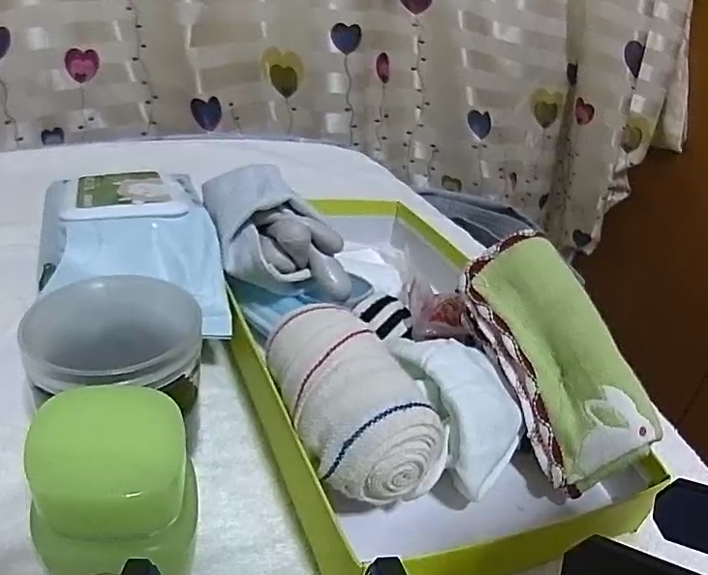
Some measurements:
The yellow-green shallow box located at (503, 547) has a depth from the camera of 18.6 centimetres.
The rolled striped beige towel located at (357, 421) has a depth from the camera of 18.6 centimetres.
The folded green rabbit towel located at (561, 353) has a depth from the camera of 24.6 centimetres.
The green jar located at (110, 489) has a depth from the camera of 14.0 centimetres.
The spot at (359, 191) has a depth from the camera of 55.0 centimetres.
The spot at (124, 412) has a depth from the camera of 16.3 centimetres.
